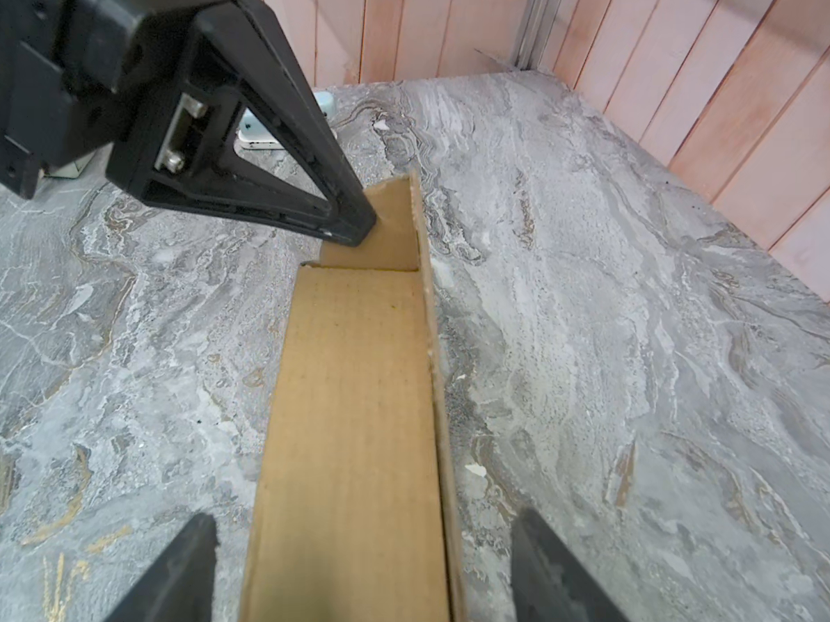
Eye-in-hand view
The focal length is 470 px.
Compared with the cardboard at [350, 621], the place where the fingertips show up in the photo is higher.
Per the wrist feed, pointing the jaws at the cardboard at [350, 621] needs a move down.
